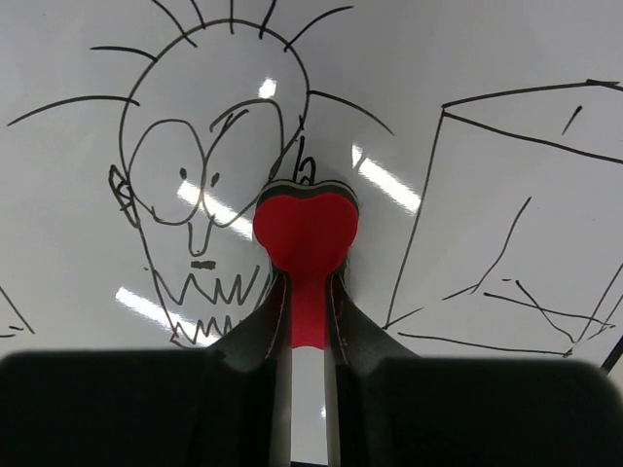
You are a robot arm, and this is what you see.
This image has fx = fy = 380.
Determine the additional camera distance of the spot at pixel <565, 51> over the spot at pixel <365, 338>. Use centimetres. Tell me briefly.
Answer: 5.1 cm more distance.
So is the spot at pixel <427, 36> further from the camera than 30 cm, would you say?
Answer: no
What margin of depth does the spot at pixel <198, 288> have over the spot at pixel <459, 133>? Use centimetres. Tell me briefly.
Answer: The spot at pixel <198, 288> is 2.5 cm farther back.
